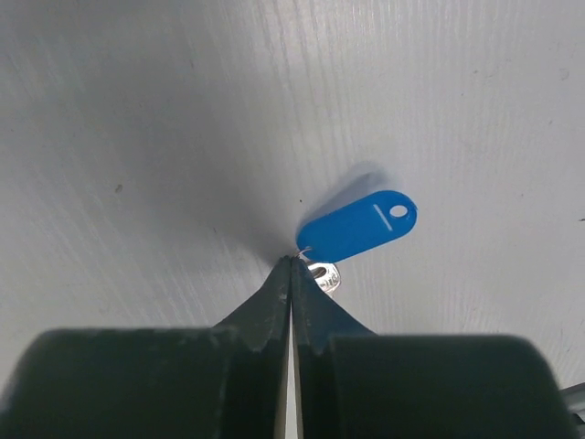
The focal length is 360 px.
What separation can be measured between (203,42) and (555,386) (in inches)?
4.26

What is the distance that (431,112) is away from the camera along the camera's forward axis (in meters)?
0.13

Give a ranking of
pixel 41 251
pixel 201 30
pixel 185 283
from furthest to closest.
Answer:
pixel 185 283 > pixel 41 251 > pixel 201 30

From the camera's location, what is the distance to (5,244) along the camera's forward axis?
121mm

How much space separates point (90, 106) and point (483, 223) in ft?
0.53

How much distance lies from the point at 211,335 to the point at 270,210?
0.340 ft

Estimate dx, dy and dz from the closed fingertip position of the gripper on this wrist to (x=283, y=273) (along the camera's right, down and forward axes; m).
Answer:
(-0.002, 0.000, -0.026)

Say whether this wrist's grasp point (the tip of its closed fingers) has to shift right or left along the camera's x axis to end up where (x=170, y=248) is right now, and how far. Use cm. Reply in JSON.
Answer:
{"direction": "left", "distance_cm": 4.5}

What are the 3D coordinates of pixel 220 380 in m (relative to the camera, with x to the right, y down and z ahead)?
(-0.006, 0.014, 0.031)

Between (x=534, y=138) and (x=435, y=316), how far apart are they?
101 millimetres

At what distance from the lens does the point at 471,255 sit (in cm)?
17.3

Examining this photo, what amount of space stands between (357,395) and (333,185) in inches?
4.34

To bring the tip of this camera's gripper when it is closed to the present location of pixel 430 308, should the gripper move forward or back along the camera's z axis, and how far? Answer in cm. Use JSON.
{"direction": "forward", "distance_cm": 4.0}

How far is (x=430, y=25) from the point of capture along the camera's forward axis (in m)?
0.11

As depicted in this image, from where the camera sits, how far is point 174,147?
0.379ft

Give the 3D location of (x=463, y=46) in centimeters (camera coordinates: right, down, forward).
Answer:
(5.7, -5.9, 11.8)

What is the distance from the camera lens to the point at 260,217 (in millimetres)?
136

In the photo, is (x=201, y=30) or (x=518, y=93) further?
(x=518, y=93)

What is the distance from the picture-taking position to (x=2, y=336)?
0.14 meters

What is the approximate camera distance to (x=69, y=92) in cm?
10.1

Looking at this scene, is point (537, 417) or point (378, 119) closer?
point (537, 417)

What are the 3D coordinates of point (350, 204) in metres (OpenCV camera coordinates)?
(0.022, -0.008, 0.141)

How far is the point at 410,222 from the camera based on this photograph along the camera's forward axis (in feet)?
0.48

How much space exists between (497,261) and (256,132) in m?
0.14

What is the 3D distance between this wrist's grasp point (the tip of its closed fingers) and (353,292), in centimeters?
3.9

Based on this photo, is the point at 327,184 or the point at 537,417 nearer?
the point at 537,417

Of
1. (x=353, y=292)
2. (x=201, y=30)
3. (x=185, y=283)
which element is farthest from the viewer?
(x=353, y=292)
